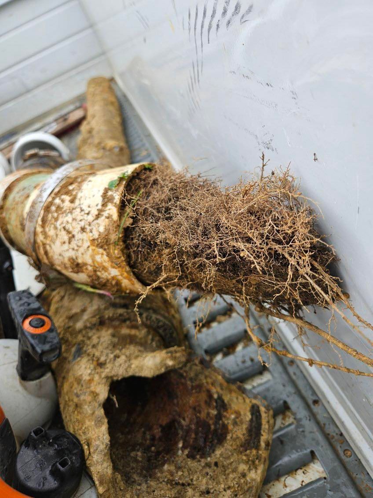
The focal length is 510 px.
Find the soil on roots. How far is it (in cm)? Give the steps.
Location: (228, 238)
Endpoints: (125, 202), (335, 278)
Apparent span = √((335 - 125)² + (278 - 202)²) = 223 px
True span ≈ 24.0 cm
Depth = focal length × true span / apparent span = 510 × 24.0 / 223 = 54.9 cm
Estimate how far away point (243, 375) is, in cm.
71.1
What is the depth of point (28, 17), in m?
1.189
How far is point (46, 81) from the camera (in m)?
1.318
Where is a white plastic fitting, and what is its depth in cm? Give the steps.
Location: (38, 144)
Endpoints: (12, 150), (63, 143)
Apparent span = √((63 - 12)² + (150 - 143)²) = 51 px
True span ≈ 11.1 cm
Depth = focal length × true span / apparent span = 510 × 11.1 / 51 = 111.0 cm
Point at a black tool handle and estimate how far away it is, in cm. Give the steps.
Location: (33, 335)
Endpoints: (23, 290), (40, 378)
Apparent span = √((40 - 23)² + (378 - 290)²) = 90 px
True span ≈ 10.3 cm
Depth = focal length × true span / apparent span = 510 × 10.3 / 90 = 58.4 cm
